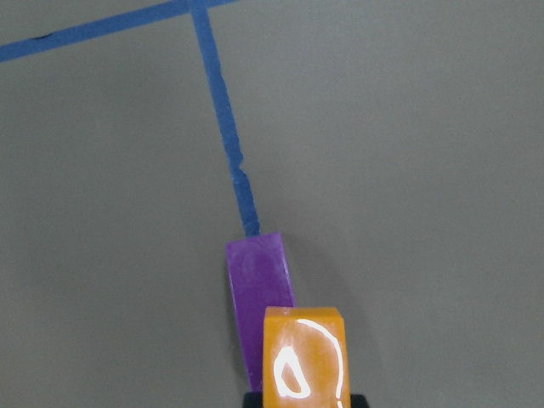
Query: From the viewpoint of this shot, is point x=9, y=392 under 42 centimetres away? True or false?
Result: true
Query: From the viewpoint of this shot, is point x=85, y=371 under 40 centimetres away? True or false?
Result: true
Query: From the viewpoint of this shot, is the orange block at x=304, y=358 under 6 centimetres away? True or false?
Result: false
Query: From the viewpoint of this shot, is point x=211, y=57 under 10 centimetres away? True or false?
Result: false
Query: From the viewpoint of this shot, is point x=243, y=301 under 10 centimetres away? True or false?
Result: false
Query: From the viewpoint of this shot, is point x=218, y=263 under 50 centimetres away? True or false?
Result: true
